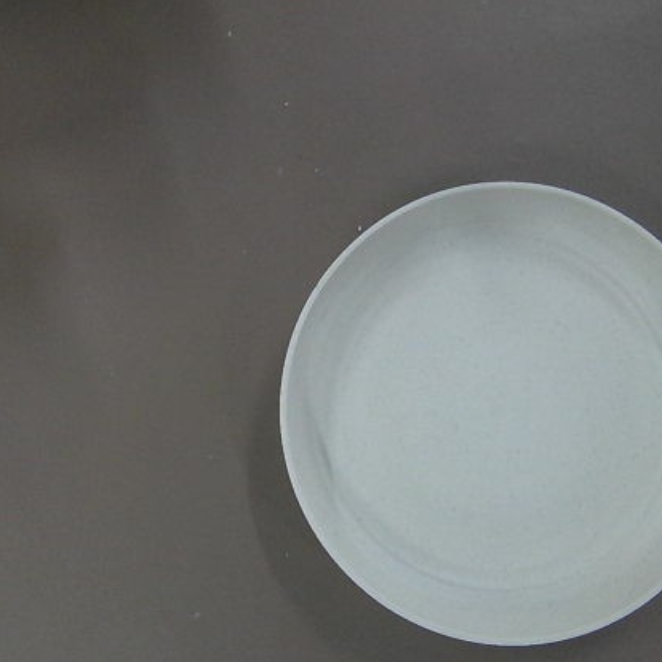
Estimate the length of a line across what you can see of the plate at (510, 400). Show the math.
Actual size ~ 20.5 cm
Edges: (509, 183), (509, 643)
Apparent size = 643 - 183 = 460 px
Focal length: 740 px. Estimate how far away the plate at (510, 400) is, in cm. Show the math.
Distance from the camera = focal length * actual size / apparent size = 740 * 20.5 / 460 = 33.0 cm
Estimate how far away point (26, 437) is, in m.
0.35
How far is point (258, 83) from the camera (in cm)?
36.9
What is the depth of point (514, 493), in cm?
34.2
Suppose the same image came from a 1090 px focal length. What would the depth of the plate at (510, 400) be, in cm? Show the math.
Distance from the camera = focal length * actual size / apparent size = 1090 * 20.5 / 460 = 48.6 cm
